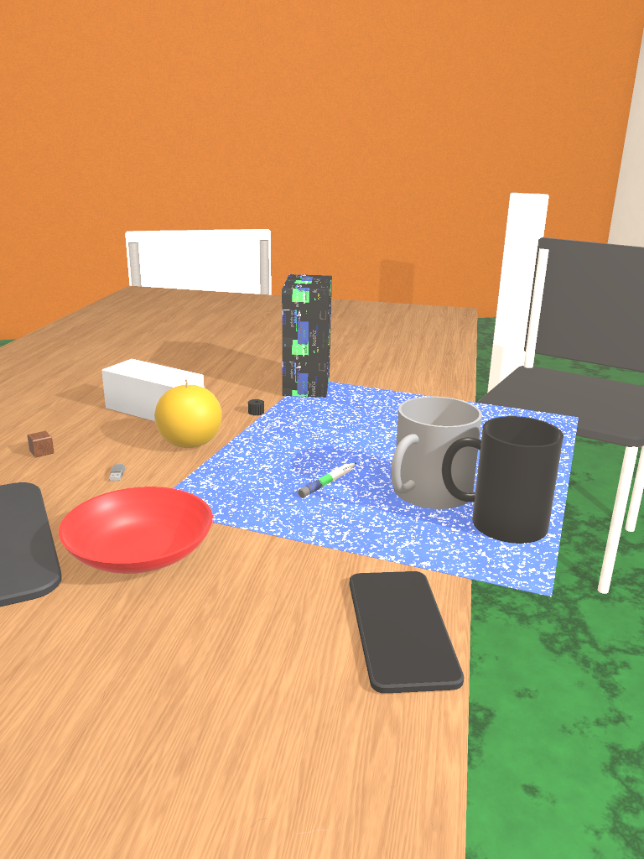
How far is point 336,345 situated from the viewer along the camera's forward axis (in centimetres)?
135.7

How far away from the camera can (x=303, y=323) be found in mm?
1061

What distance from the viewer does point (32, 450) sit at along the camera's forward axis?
900 mm

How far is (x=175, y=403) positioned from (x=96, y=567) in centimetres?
28.7

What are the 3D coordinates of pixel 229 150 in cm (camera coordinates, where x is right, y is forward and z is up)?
(-49.4, 392.6, 148.5)

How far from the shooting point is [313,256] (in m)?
4.255

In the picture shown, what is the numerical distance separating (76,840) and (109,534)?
0.335 meters

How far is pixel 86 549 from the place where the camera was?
2.285ft

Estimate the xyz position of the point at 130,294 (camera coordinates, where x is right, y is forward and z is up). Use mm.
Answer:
(-442, 1701, 313)

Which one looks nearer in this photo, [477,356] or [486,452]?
[486,452]

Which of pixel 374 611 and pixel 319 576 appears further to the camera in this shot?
pixel 319 576

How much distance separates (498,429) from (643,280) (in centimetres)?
151.0

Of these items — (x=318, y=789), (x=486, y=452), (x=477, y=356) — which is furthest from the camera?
(x=477, y=356)

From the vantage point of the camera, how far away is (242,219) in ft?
13.389

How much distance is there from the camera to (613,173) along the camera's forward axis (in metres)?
4.496

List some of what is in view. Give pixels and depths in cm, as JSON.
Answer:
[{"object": "pen", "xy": [325, 480], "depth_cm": 83.7}, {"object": "block", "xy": [142, 386], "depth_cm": 99.5}]

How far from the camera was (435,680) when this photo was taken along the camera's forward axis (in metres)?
0.545

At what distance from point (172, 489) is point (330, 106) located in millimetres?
3678
